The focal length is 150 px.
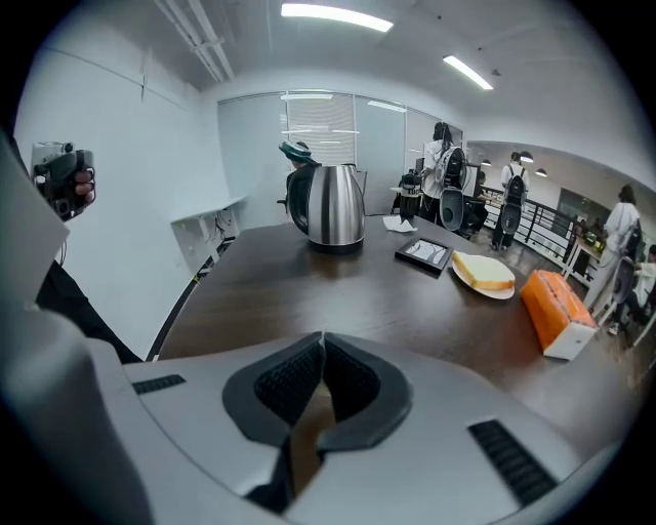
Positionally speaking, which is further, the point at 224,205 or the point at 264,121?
the point at 264,121

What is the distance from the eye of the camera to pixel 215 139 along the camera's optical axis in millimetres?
1779

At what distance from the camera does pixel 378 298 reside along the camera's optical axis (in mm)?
251

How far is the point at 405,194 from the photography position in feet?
1.996

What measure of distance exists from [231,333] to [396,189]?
2.711 m

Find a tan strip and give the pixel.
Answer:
(308, 425)

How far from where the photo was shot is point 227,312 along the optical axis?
23.4 centimetres

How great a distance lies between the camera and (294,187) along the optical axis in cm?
39.8

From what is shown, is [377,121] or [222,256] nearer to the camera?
[222,256]

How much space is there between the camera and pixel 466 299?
21.9 cm

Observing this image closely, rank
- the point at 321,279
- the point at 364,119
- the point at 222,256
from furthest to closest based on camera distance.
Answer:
the point at 364,119 → the point at 222,256 → the point at 321,279

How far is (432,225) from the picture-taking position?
561mm

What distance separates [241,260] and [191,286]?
175.1 cm

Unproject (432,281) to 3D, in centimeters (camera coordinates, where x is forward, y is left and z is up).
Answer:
(27.4, -21.5, -4.4)

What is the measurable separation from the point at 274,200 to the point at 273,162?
0.629 metres

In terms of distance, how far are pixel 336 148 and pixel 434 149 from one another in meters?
1.587

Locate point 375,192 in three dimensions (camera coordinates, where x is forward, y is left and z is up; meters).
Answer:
(2.803, -0.986, 1.310)

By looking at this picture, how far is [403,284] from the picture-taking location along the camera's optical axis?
10.87 inches
